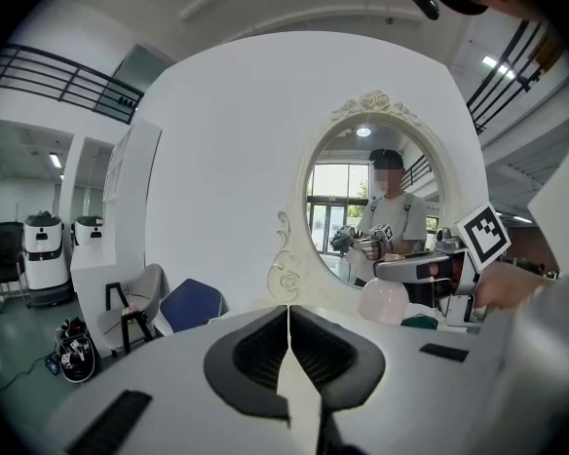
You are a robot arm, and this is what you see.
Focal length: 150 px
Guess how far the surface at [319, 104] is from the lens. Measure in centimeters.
The depth is 45.2 centimeters.
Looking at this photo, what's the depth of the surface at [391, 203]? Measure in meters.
I'd estimate 0.396 meters.
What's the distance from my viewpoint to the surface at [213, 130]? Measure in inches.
It's about 25.6 inches away.
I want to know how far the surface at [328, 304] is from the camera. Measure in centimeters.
42.1 centimeters or so.
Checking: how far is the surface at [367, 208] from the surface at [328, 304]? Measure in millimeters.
It comes to 327 millimeters.
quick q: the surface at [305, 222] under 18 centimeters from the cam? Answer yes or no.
No.
